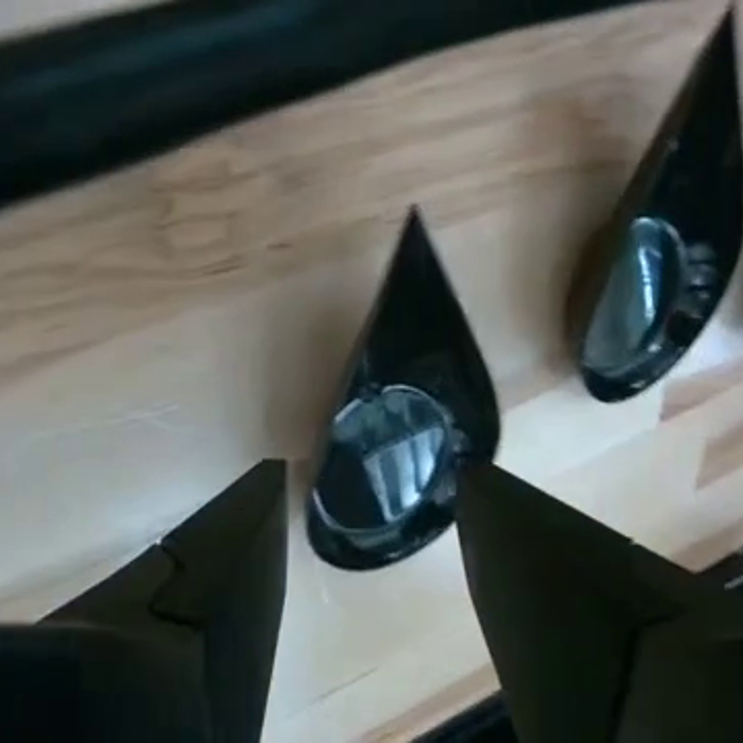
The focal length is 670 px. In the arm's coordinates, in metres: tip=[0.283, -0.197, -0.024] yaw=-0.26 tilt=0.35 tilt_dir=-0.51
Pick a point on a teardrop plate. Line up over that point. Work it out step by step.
Teardrop plate: pixel (397, 422)
Where the gripper would land: (325, 423)
Gap right in the picture ≈ 0.016 m
Gap up in the picture ≈ -0.003 m
Picture right, in the arm's axes = (cos(yaw), sin(yaw)) = (cos(-0.26), sin(-0.26)) = (0.966, -0.257)
Picture up, in the arm's axes = (-sin(yaw), cos(yaw)) = (0.257, 0.966)
Move = gap right × picture right + gap up × picture up = 0.016 × (0.966, -0.257) + (-0.003) × (0.257, 0.966) = (0.015, -0.007) m
Goal = tip + move = (0.283, -0.197) + (0.015, -0.007) = (0.298, -0.204) m
Distance to move = √(0.015² + (-0.007)²) = 0.017 m
Already lined up (within 0.02 m)? 0.017 < 0.02, so yes
